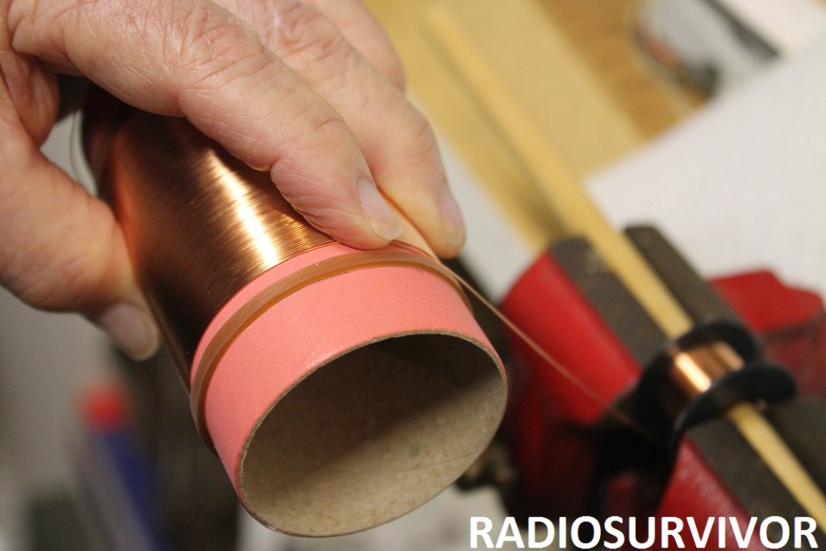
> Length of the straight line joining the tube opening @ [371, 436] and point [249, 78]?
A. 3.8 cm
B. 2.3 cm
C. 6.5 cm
C.
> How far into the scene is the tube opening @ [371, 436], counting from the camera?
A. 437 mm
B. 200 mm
B.
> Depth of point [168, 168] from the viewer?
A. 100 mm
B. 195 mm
B.
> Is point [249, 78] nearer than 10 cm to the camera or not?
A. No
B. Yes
A.
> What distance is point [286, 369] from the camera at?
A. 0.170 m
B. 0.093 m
A.
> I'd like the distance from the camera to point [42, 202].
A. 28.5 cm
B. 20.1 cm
B.
